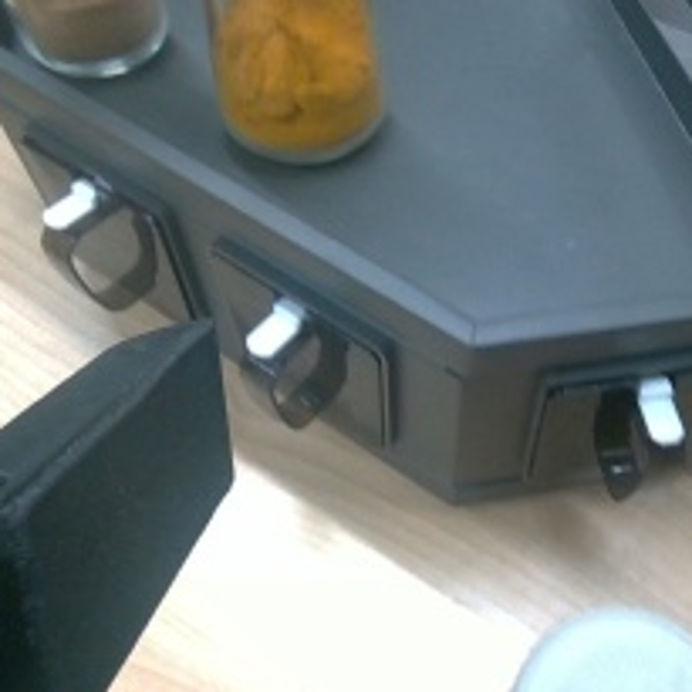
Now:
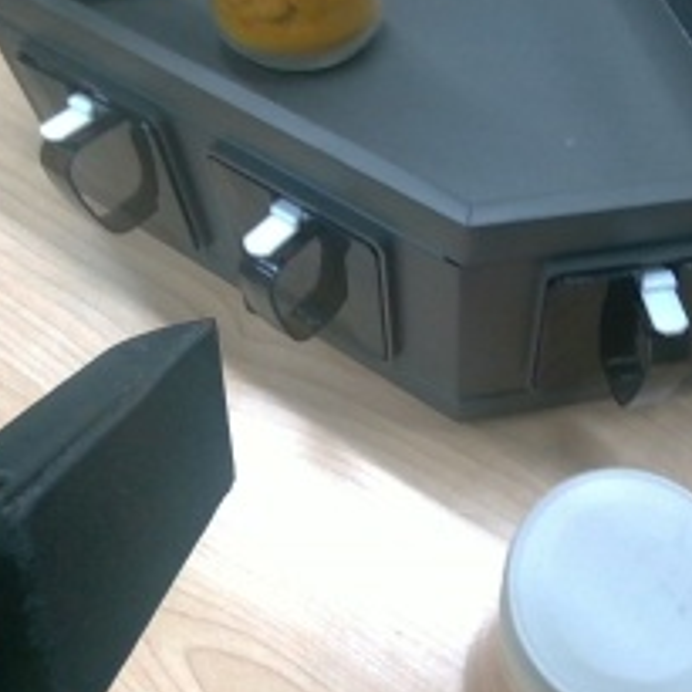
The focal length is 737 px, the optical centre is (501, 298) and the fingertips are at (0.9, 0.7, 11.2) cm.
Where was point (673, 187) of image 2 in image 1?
[673, 305]
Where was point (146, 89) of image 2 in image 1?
[151, 183]
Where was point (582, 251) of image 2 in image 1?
[581, 363]
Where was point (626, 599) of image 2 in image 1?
out of view
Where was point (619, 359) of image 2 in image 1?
[613, 451]
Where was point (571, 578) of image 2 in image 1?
out of view
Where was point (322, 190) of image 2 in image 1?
[326, 295]
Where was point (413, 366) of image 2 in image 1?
[410, 454]
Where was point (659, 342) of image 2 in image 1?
[656, 452]
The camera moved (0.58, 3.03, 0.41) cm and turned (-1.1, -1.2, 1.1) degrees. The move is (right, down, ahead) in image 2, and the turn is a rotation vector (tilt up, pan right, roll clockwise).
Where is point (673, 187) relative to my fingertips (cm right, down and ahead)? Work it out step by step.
In image 1: (673, 305)
Lens distortion: small
Without the rotation = (673, 305) rotated by (1.1, 1.2, -1.1) degrees = (689, 287)
Shift in y = 287 − 187 = 100 px
Pixels from centre = 287 − 298 = -11 px
Depth = (focal length × move down − pixels from centre × move ahead) / shift = (737 × 3.03 − (-11) × 0.41) / 100 = (2233.11 − (-4.51)) / 100 = 2237.62 / 100 = 22.4 cm
Right of the camera = (x − centre x) × depth / focal length = (673 − 501) × 22.4 / 737 = 5.2 cm
Down from the camera = (y − centre y) × depth / focal length = (187 − 298) × 22.4 / 737 = -3.4 cm
Offset = (right, down, depth) − fingertips = (5.2, -3.4, 22.4) − (0.9, 0.7, 11.2) = (4.3, -4.1, 11.2) cm
Between the fingers? no
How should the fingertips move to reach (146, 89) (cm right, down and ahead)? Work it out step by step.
In image 1: (151, 183)
Lens distortion: small
Without the rotation = (151, 183) rotated by (1.1, 1.2, -1.1) degrees = (166, 176)
Shift in y = 176 − 89 = 87 px
Pixels from centre = 176 − 298 = -122 px
Depth = (focal length × move down − pixels from centre × move ahead) / shift = (737 × 3.03 − (-122) × 0.41) / 87 = (2233.11 − (-50.02)) / 87 = 2283.13 / 87 = 26.2 cm
Right of the camera = (x − centre x) × depth / focal length = (146 − 501) × 26.2 / 737 = -12.6 cm
Down from the camera = (y − centre y) × depth / focal length = (89 − 298) × 26.2 / 737 = -7.4 cm
Offset = (right, down, depth) − fingertips = (-12.6, -7.4, 26.2) − (0.9, 0.7, 11.2) = (-13.5, -8.1, 15.0) cm
Between the fingers? no
